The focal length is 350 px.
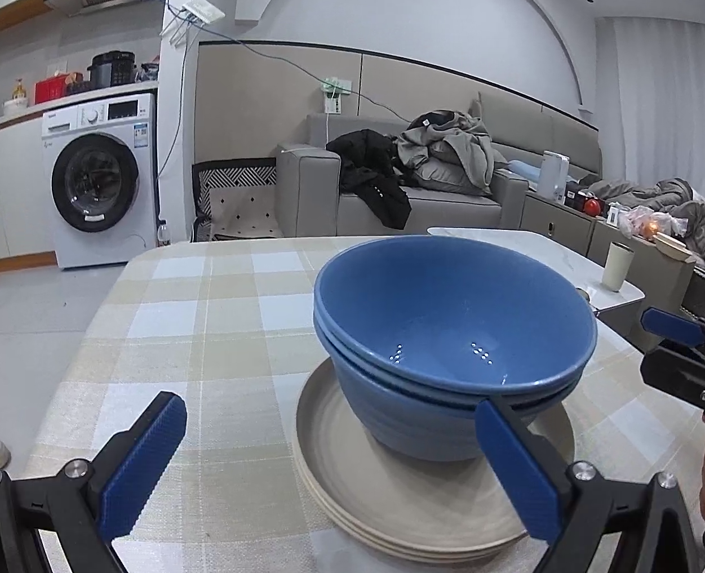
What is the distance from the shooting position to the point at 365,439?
0.827 feet

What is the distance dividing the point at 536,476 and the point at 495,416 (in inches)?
1.13

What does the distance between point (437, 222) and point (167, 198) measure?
1.497 m

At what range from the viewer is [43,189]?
1.277 m

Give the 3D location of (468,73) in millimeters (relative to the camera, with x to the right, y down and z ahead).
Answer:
(937, -1671, 2232)

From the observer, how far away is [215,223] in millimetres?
2143

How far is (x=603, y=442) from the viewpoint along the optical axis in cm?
24.2

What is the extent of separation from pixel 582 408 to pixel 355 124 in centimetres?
213.8

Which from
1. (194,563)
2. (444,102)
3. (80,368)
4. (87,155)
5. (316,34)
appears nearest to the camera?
(194,563)

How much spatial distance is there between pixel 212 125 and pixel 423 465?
7.218ft

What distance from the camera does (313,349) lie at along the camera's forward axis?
366 mm

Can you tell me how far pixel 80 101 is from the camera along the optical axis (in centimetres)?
118.3

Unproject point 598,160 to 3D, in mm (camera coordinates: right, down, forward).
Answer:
(2821, -1438, 3000)

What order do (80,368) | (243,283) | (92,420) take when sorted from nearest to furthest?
(92,420)
(80,368)
(243,283)

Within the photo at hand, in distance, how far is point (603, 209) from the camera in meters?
1.419

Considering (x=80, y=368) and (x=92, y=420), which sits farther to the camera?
(x=80, y=368)

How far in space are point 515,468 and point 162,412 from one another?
0.103 m

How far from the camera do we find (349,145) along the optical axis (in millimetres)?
1754

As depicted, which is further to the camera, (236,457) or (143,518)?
(236,457)

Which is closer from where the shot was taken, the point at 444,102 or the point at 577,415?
the point at 577,415

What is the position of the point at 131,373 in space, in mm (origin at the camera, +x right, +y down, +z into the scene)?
(-221, 87, 287)

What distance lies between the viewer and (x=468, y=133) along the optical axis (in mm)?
2099

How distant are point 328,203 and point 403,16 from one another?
161.0cm
